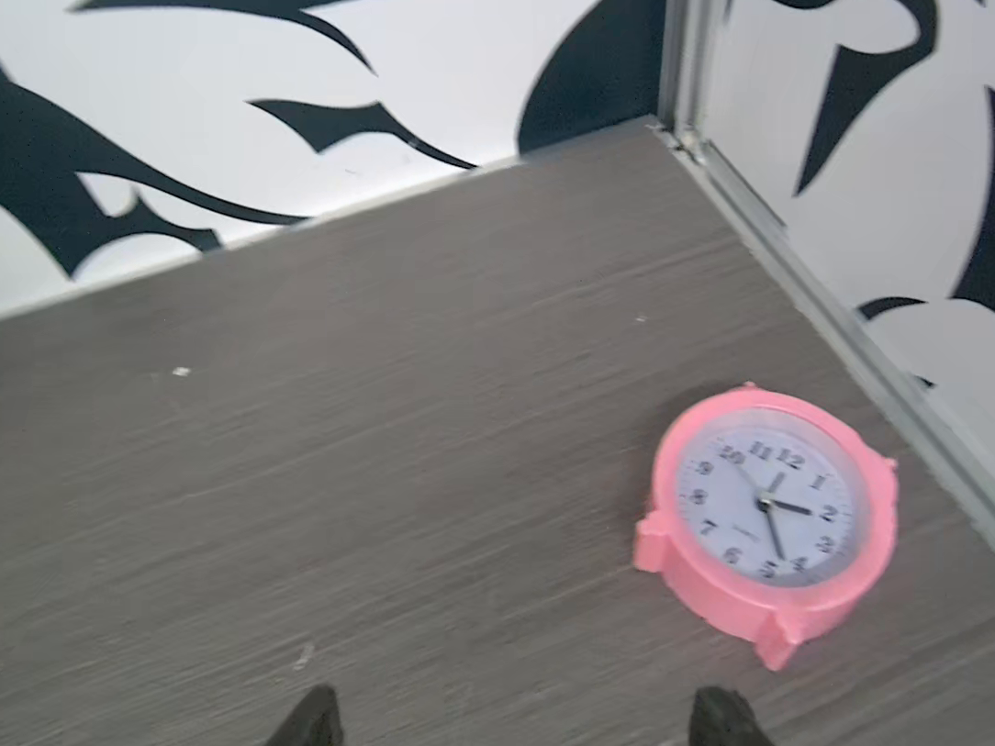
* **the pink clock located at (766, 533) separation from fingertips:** 0.205 m
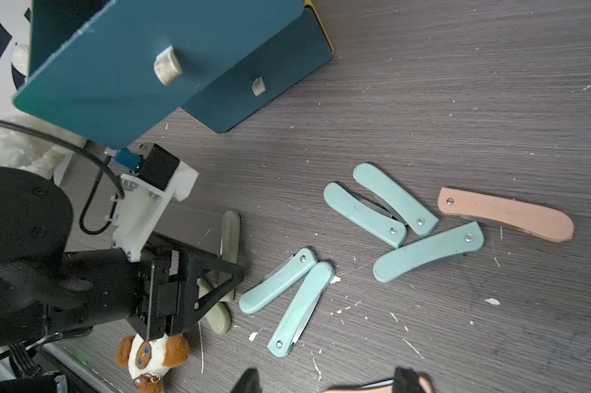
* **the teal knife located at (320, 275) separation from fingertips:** 0.207 m
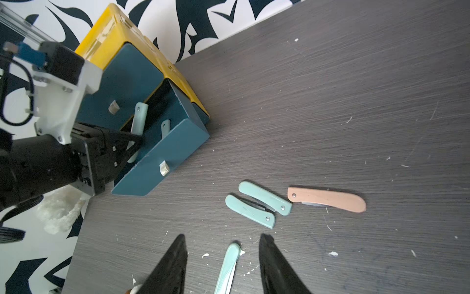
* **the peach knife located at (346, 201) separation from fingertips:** 0.218 m
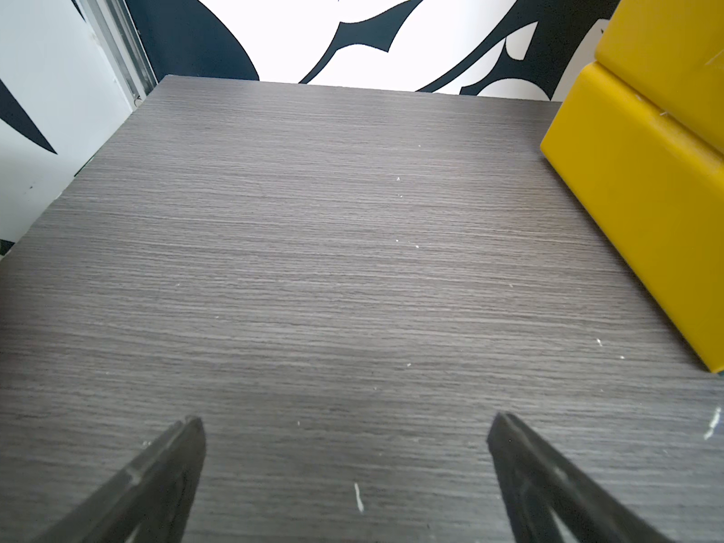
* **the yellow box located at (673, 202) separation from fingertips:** 0.230 m
